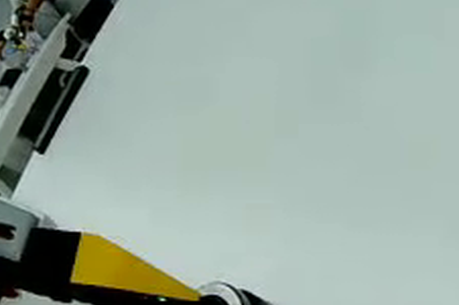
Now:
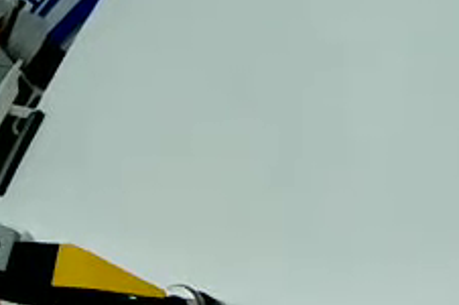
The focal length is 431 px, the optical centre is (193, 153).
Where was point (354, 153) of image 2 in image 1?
[432, 142]
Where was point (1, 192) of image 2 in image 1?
[41, 149]
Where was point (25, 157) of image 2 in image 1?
[66, 116]
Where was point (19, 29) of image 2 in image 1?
out of view
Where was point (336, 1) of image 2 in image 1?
out of view
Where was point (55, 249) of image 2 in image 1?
[76, 238]
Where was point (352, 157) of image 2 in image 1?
[429, 147]
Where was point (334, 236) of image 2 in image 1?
[402, 244]
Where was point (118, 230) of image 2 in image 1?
[155, 204]
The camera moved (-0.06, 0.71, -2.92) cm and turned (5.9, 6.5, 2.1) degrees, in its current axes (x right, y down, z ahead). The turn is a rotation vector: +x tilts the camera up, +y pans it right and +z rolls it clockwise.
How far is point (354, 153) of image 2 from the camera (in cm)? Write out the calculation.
Same point in image 1: (432, 142)
Lens distortion: too large to triangulate
Estimated depth ~ 16.0 cm
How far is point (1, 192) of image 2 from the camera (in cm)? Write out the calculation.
Same point in image 1: (41, 149)
Lens distortion: too large to triangulate
Estimated depth ~ 62.7 cm
